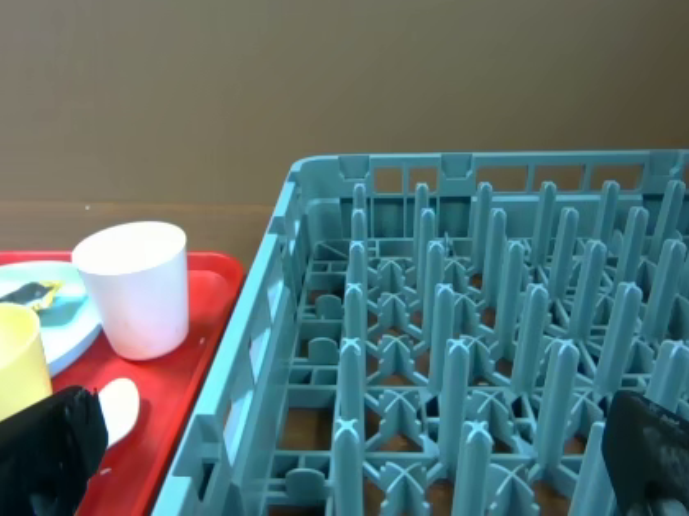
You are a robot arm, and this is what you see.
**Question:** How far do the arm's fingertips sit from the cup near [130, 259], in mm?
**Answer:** 316

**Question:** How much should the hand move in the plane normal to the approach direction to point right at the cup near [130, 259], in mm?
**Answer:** left 155, down 109

